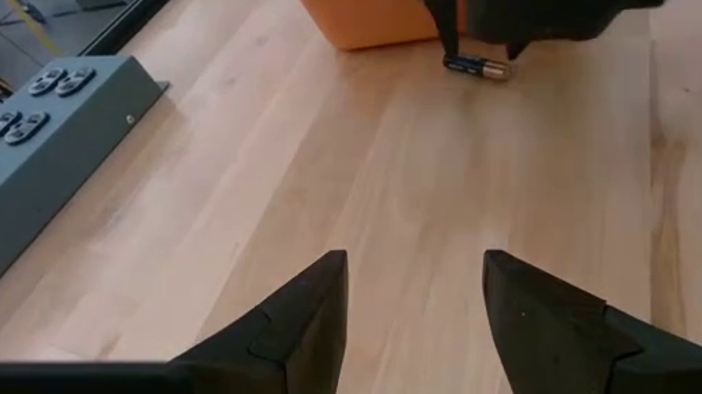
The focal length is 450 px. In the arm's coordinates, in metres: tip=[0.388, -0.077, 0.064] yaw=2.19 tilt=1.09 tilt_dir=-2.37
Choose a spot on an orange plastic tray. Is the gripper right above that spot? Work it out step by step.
Orange plastic tray: at (364, 18)
Spot straight below the gripper: (463, 377)
Offset right in the picture ≈ -0.030 m
Offset up in the picture ≈ 0.216 m
Picture right, in the arm's axes = (cos(yaw), sin(yaw)) = (cos(2.19), sin(2.19)) = (-0.580, 0.814)
Picture up, in the arm's axes = (-sin(yaw), cos(yaw)) = (-0.814, -0.580)
Move = offset right × picture right + offset up × picture up = -0.030 × (-0.580, 0.814) + 0.216 × (-0.814, -0.580) = (-0.158, -0.150) m
Target = tip + move = (0.388, -0.077) + (-0.158, -0.150) = (0.230, -0.227) m
Length of the move = √((-0.158)² + (-0.150)²) = 0.218 m
Lined up (within 0.02 m)? 0.218 ≥ 0.02, so no
